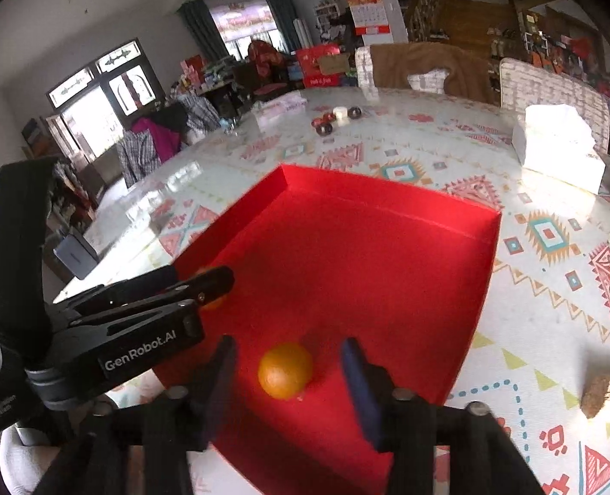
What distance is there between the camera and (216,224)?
9.70 inches

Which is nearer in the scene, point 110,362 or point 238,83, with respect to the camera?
point 110,362

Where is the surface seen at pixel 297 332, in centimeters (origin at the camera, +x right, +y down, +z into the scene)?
(-0.5, 5.8, 17.3)

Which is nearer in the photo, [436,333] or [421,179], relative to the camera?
[436,333]

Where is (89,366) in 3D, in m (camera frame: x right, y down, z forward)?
(-0.074, 0.039, 0.061)

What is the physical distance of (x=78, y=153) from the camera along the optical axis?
2.977m

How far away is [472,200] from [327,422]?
0.240 m

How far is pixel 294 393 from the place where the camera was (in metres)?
0.128

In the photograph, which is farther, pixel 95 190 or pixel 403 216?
pixel 95 190

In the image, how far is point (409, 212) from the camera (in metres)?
0.222

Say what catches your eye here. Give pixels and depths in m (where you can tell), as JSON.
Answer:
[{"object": "white tissue box", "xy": [558, 145]}, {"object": "red shallow box", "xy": [378, 244], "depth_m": 0.212}]

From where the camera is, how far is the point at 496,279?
0.531ft

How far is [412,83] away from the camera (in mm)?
686

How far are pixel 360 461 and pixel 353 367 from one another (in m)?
0.069

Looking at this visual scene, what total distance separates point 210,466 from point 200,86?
4320 millimetres

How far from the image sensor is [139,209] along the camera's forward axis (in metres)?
0.437

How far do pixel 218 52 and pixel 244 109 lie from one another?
2155 millimetres

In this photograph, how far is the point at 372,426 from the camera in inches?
2.62
